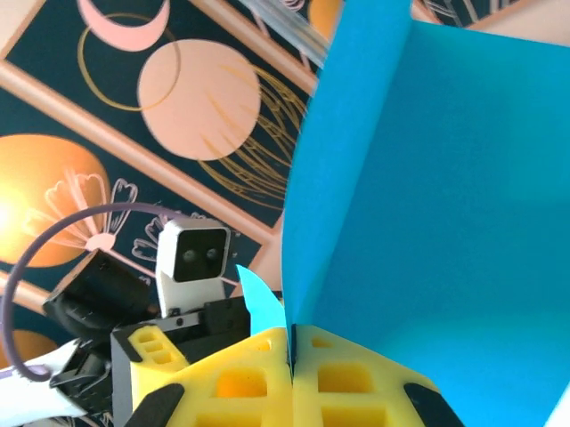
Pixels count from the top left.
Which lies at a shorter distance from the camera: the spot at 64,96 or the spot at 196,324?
the spot at 196,324

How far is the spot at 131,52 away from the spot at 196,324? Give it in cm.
64.5 centimeters

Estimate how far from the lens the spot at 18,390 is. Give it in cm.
35.0 centimeters

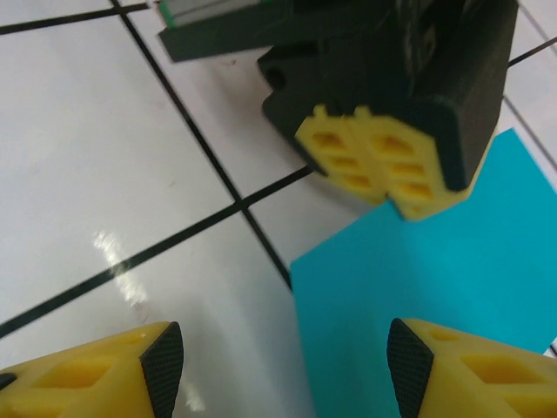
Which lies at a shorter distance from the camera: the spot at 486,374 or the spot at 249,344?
the spot at 486,374

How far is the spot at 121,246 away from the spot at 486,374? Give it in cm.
10.9 centimeters

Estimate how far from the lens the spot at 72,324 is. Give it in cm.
10.5 centimeters

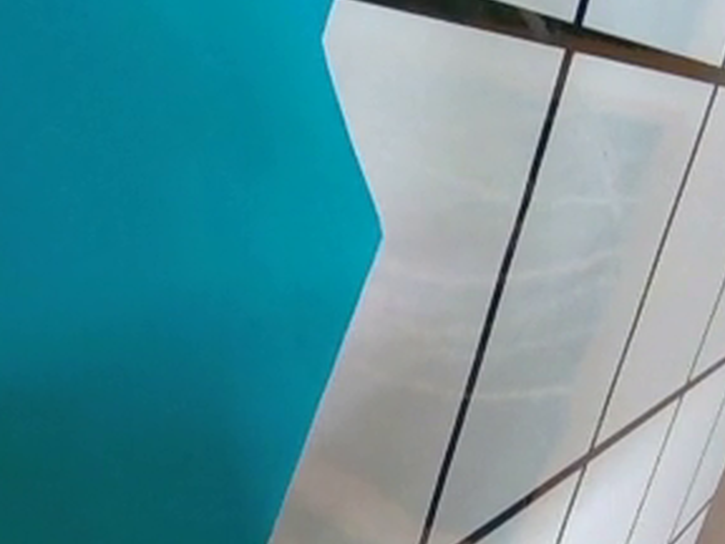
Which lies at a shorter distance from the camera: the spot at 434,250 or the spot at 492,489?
the spot at 434,250

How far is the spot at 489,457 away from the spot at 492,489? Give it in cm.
1.3 centimeters

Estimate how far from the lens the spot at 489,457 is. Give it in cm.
20.2 centimeters

